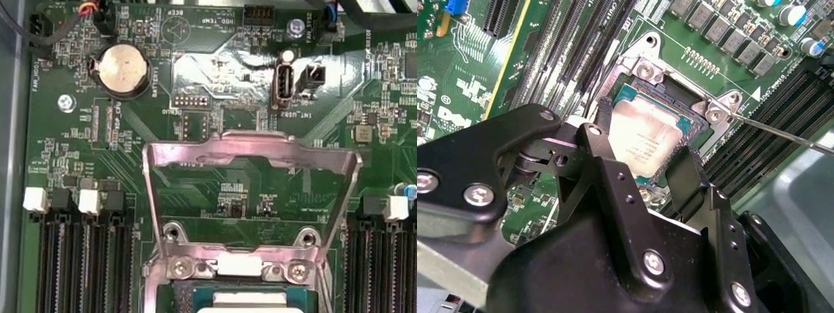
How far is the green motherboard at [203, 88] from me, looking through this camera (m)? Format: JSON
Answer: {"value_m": 0.167}
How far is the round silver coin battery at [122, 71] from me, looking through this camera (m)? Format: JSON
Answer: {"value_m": 0.163}
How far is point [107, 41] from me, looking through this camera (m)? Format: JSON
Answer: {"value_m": 0.170}
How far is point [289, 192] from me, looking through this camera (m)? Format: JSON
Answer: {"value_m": 0.161}
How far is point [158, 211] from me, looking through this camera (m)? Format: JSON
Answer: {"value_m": 0.162}
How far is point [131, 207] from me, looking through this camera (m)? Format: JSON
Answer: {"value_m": 0.162}
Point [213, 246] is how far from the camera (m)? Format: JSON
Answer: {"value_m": 0.158}
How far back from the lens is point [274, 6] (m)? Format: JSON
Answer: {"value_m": 0.183}
